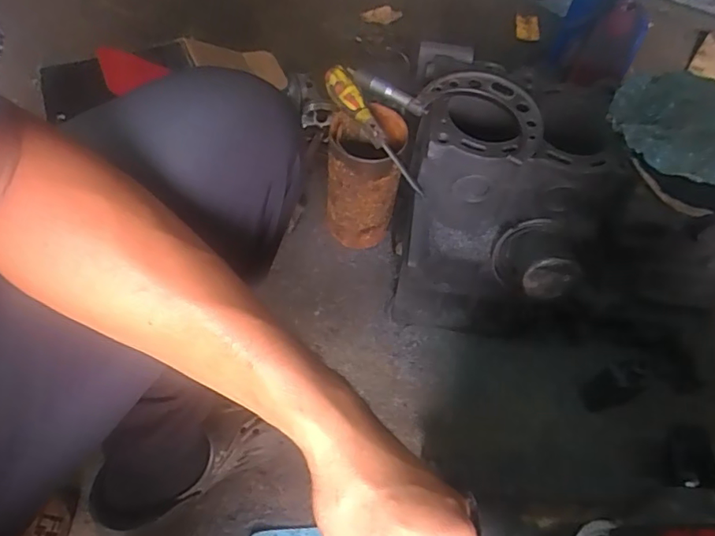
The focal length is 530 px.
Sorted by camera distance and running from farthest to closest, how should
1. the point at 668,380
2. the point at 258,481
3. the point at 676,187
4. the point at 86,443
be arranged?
the point at 668,380
the point at 258,481
the point at 676,187
the point at 86,443

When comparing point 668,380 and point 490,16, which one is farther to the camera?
point 490,16

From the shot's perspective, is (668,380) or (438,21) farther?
(438,21)

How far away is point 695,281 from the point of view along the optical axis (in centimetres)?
66.6

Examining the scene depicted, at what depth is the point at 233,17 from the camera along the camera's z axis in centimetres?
106.2

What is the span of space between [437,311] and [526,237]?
0.17 metres

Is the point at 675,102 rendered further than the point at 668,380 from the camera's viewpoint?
No

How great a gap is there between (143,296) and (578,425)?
0.59 m

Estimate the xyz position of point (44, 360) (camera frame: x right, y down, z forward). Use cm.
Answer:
(-20.2, 6.0, 34.7)

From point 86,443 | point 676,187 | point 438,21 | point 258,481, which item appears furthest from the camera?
point 438,21

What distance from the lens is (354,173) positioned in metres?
0.65

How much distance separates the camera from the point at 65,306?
0.952 ft

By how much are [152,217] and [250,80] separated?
0.13 m

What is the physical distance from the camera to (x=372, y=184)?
662 mm

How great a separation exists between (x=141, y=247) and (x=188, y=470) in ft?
1.17

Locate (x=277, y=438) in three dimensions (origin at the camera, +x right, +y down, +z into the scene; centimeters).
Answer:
(-9.2, 19.4, 60.8)

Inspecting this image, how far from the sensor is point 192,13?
1.09m

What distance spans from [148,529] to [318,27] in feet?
2.98

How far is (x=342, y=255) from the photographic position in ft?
2.58

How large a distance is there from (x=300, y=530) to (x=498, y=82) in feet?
1.78

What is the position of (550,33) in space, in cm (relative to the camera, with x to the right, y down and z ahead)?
(38.6, -46.9, 105.9)

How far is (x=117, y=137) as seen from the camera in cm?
33.8

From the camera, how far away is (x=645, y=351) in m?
0.70
